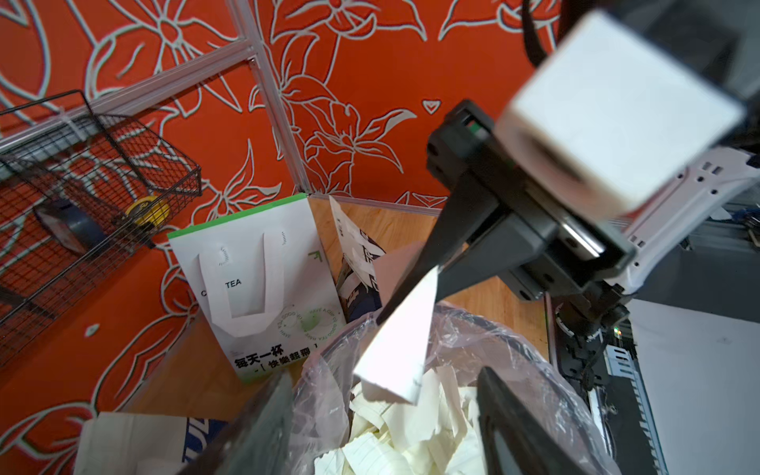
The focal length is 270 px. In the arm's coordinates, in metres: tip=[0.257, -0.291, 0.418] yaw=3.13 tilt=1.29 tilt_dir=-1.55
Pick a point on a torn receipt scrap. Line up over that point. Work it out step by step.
Torn receipt scrap: pixel (426, 439)
Where the gripper would land: (384, 380)
Error right in the image: about 0.014 m
Error up in the image: about 0.024 m (measured in the arm's xy plane; from this camera angle, the point appears below the landing spot)
Image right, in the arm's axes = (cos(yaw), sin(yaw)) = (cos(3.13), sin(3.13)) = (-1.000, 0.012)
Image up, in the arm's axes = (-sin(yaw), cos(yaw)) = (-0.012, -1.000)
Move = error right * image right + error up * image up = 0.014 * (-1.000, 0.012) + 0.024 * (-0.012, -1.000) = (-0.014, -0.024) m
New position = tip + move = (0.257, -0.291) + (-0.014, -0.024) = (0.243, -0.315) m
Length of the move = sqrt((-0.014)^2 + (-0.024)^2) = 0.028 m
Lined up to begin with (within 0.02 m)? 0.028 >= 0.02, so no
